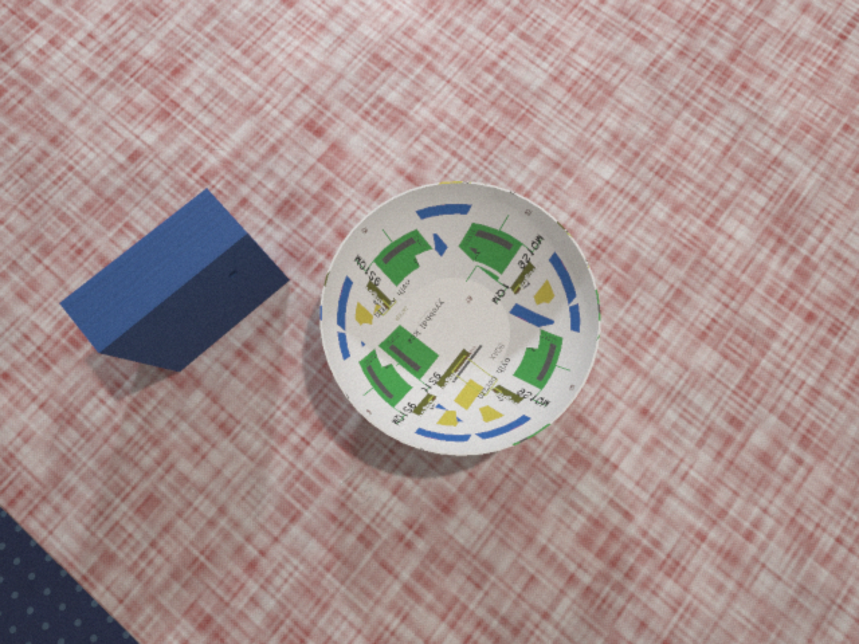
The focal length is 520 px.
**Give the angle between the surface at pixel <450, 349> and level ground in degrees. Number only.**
0

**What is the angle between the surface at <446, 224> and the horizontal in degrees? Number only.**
55

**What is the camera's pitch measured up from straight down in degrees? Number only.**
12

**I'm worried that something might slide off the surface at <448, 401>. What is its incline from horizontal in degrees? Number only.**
47

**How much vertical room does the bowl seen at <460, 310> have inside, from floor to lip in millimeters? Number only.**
54

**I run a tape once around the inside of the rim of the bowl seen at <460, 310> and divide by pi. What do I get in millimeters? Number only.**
139

